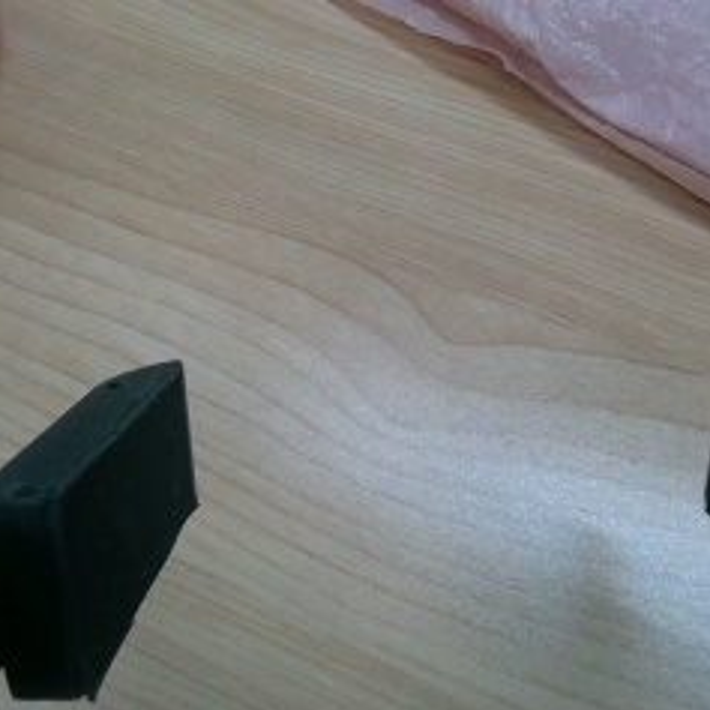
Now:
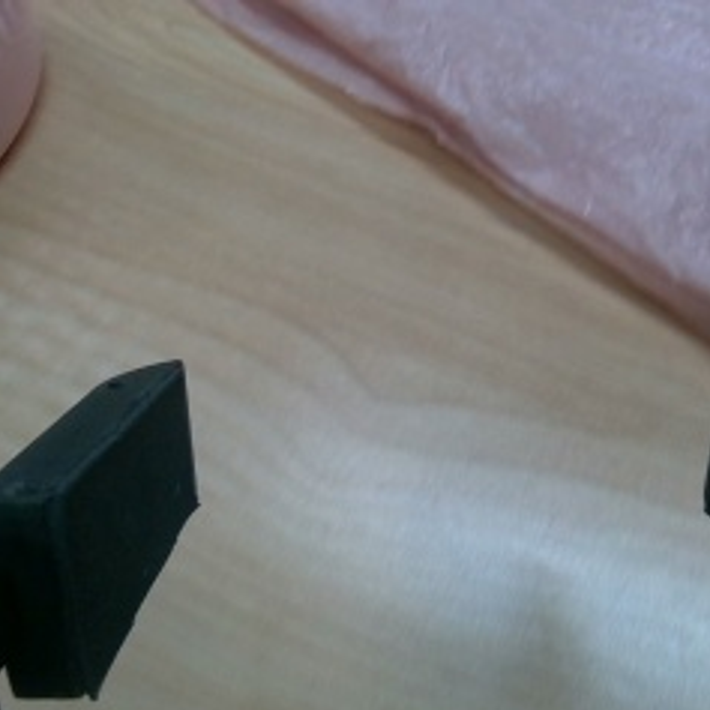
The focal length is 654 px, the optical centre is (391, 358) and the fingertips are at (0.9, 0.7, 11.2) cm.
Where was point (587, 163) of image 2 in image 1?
[668, 84]
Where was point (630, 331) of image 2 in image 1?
out of view
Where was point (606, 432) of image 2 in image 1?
[691, 371]
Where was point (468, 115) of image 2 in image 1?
[538, 40]
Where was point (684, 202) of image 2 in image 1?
out of view
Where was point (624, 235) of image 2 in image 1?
out of view
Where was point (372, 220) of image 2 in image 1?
[437, 157]
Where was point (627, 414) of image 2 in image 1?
out of view
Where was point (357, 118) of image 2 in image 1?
[417, 51]
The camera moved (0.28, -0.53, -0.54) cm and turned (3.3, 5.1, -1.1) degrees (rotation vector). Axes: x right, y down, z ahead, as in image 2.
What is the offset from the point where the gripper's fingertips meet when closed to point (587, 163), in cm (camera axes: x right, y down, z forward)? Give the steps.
In image 1: (668, 84)
Lens distortion: small
Corrected for the turn = (668, 84) rotated by (-3.3, -5.1, 1.1) degrees = (601, 140)
Parallax in y = 140 - 163 = -23 px
Pixels from centre = 140 - 358 = -218 px
Depth = (focal length * move down - pixels from centre * move ahead) / parallax = (654 * (-0.53) - (-218) * (-0.54)) / (-23) = (-346.62 - 117.72) / (-23) = -464.34 / (-23) = 20.2 cm
Right of the camera = (x - centre x) * depth / focal length = (587 - 391) * 20.2 / 654 = 6.1 cm
Down from the camera = (y - centre y) * depth / focal length = (163 - 358) * 20.2 / 654 = -6.0 cm
Offset = (right, down, depth) - fingertips = (6.1, -6.0, 20.2) - (0.9, 0.7, 11.2) = (5.2, -6.7, 9.0) cm
Would the fingertips close on that exact spot? no
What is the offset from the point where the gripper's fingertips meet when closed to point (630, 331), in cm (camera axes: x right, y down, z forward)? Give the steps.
In image 1: out of view, so can't triangulate
Estimated depth ≈ 18.1 cm
Right of the camera = (x - centre x) * depth / focal length = (630 - 391) * 18.1 / 654 = 6.6 cm
Down from the camera = (y - centre y) * depth / focal length = (331 - 358) * 18.1 / 654 = -0.7 cm
Offset = (right, down, depth) - fingertips = (6.6, -0.7, 18.1) - (0.9, 0.7, 11.2) = (5.7, -1.4, 6.9) cm
Would the fingertips close on that exact spot? no
